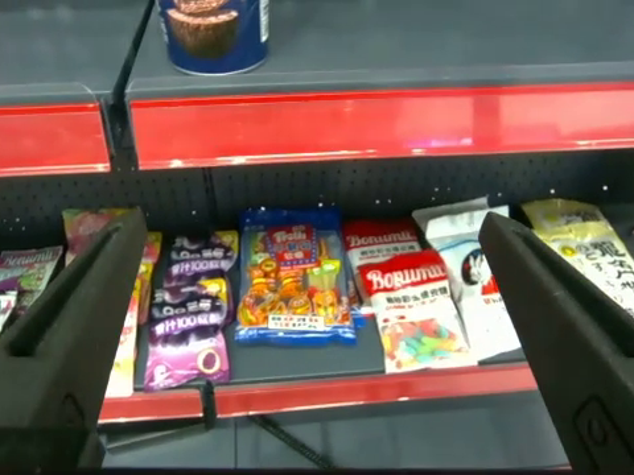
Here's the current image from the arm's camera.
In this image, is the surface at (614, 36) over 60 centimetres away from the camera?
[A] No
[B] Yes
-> A
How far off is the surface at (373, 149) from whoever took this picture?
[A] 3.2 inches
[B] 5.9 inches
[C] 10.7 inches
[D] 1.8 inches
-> C
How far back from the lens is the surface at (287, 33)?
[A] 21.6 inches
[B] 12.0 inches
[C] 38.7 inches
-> B
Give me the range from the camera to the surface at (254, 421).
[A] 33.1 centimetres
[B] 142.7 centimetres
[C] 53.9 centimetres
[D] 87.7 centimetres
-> D
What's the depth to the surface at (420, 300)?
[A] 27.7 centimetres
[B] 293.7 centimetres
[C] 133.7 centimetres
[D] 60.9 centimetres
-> D
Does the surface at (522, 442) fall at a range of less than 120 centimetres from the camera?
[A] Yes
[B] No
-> A
